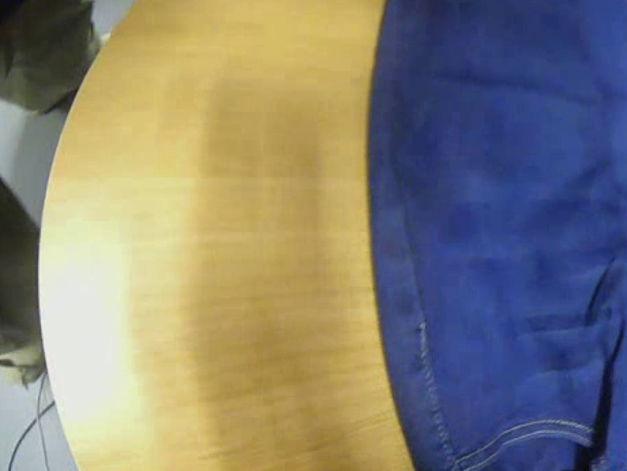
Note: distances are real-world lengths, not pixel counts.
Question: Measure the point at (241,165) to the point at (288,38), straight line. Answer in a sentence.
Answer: I get 2.8 in.

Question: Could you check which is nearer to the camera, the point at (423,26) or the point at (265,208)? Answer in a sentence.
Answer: The point at (265,208) is closer.

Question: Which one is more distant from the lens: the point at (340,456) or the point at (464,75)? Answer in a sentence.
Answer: The point at (464,75) is deeper.

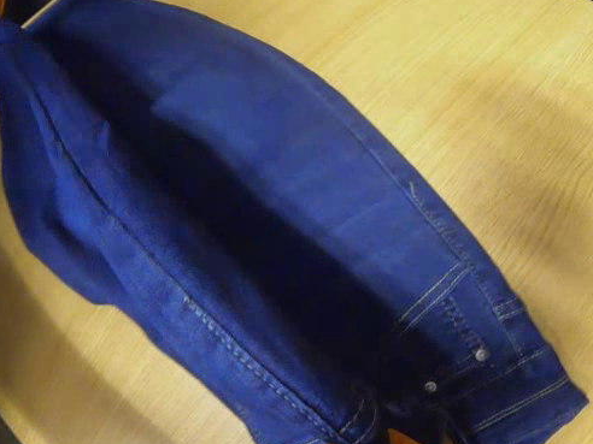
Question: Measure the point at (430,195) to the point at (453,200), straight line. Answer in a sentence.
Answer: I get 0.6 in.

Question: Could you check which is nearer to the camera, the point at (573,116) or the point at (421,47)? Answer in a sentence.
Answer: The point at (573,116) is closer.

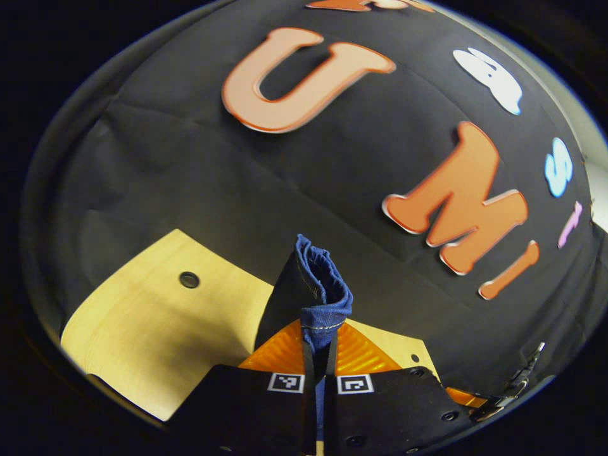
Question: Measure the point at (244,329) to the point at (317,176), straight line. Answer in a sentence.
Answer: I get 17.4 in.

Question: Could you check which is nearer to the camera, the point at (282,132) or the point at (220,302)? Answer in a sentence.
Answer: The point at (282,132) is closer.

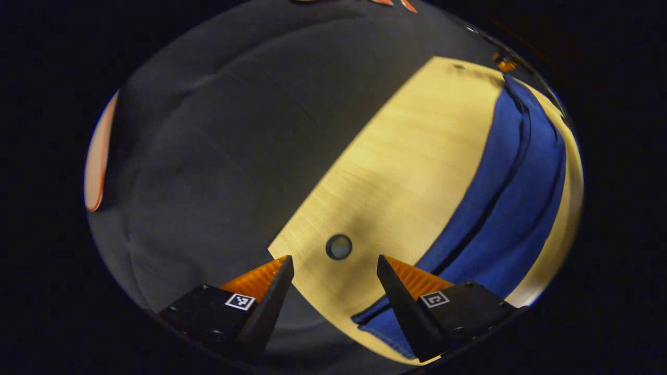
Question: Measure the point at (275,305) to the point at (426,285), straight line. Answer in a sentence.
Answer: I get 4.2 in.

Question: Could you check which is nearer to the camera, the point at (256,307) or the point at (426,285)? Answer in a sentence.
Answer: The point at (256,307) is closer.

